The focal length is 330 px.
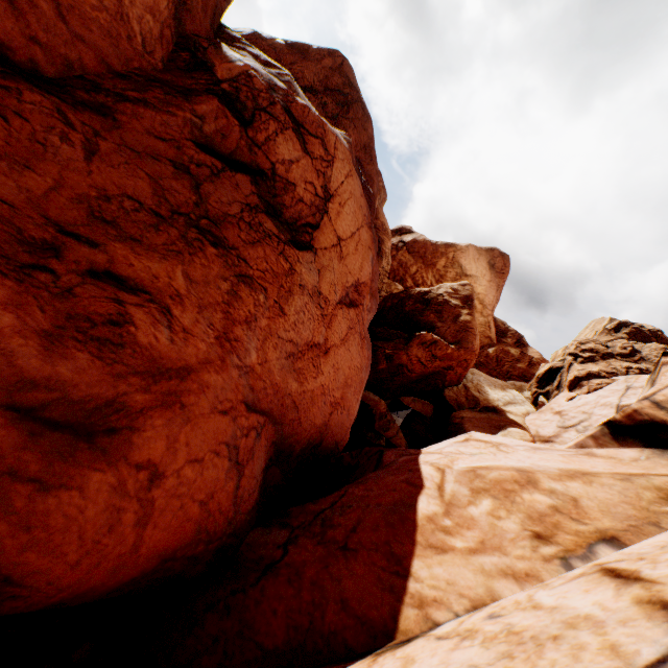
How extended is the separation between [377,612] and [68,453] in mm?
5307

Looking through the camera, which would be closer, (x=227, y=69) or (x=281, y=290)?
(x=281, y=290)

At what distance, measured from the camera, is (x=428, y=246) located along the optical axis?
146 feet

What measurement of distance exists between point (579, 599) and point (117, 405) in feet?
20.5

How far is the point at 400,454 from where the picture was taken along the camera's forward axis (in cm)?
1006

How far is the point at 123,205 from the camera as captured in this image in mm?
6758

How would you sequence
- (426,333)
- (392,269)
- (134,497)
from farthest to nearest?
(392,269) → (426,333) → (134,497)

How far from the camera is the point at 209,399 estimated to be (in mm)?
6191

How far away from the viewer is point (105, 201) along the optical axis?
256 inches

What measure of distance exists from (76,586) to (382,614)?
4548 mm

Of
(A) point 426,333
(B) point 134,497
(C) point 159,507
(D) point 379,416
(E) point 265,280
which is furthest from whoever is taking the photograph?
(D) point 379,416

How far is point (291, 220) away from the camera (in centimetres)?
1163

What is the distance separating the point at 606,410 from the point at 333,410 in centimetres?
2111

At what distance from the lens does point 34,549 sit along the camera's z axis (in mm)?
4055

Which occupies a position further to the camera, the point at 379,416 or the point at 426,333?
the point at 379,416

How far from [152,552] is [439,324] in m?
27.9

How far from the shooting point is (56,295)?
4879 millimetres

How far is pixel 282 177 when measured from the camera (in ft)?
37.5

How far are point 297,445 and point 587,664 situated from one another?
8.86m

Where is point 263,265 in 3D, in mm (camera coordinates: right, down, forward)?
(-1913, -1857, 9070)

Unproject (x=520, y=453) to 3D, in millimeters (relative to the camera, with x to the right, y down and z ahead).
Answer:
(4794, 3075, 8594)

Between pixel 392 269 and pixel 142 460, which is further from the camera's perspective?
pixel 392 269

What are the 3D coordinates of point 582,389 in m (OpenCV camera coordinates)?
(19.38, 4.35, 26.00)
